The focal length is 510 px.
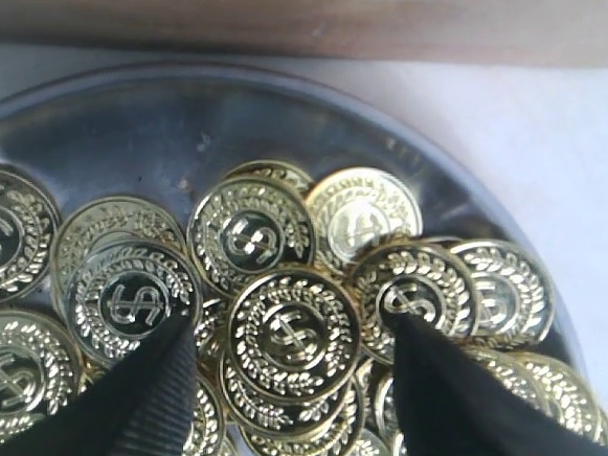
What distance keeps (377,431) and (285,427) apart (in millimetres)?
23

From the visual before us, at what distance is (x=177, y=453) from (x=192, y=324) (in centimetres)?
2.5

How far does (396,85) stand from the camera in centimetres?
13.8

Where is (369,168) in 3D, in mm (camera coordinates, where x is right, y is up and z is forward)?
(16, 15, 128)

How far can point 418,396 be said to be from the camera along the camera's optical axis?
10.2cm

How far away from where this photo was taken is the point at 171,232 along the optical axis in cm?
12.6

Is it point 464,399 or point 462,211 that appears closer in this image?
point 464,399

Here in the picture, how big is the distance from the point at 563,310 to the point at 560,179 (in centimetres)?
3.8

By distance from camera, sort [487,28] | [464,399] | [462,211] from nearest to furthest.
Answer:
[464,399]
[487,28]
[462,211]

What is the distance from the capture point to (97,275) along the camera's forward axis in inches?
4.84

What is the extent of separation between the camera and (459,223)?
129mm

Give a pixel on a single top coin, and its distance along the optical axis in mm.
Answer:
[294, 334], 126 mm

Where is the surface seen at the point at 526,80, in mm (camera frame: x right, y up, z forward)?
(61, 41, 143)

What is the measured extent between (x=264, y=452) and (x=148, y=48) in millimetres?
103

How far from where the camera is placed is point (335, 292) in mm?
126

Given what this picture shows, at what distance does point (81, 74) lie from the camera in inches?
4.86

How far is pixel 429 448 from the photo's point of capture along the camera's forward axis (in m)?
0.10

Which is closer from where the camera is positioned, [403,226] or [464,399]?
[464,399]
